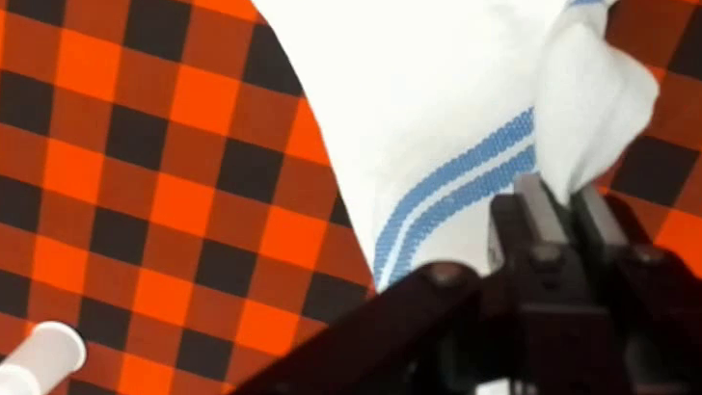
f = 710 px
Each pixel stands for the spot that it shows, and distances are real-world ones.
Point (x=0, y=25) and point (x=376, y=365) sit about 0.475 m from each other.
Point (x=386, y=190) and point (x=40, y=112) sit about 0.389 m from each other.
Point (x=601, y=124) and point (x=602, y=366) sit about 0.084 m from each other.
The depth of point (x=386, y=190) is 0.196 m.
The distance between the lens and point (x=601, y=124) is 0.162 m.
